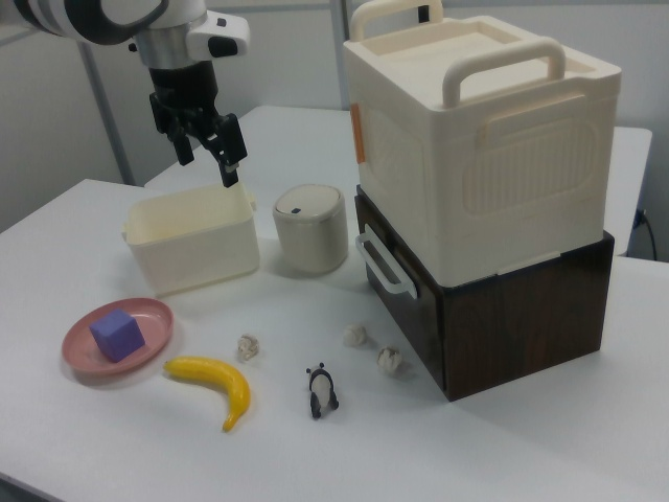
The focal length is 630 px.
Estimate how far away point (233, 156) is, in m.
0.788
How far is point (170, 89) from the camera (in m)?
0.743
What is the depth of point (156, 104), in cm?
82.8
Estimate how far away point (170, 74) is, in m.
0.737
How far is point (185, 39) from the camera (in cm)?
70.3
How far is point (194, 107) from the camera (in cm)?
76.1
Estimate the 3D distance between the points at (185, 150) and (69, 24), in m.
0.284
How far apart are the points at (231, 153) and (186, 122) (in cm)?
7.0
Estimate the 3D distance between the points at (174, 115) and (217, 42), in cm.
12.8
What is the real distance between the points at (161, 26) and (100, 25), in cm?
9.5
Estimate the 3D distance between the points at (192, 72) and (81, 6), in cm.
16.3
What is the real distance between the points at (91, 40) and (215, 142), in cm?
20.9
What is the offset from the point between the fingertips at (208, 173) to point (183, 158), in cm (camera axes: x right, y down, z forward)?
-3.7, -2.2, 1.3
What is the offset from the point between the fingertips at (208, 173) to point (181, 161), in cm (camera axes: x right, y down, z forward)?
-4.0, -1.7, 1.3
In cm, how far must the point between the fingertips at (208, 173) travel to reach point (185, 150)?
4.8
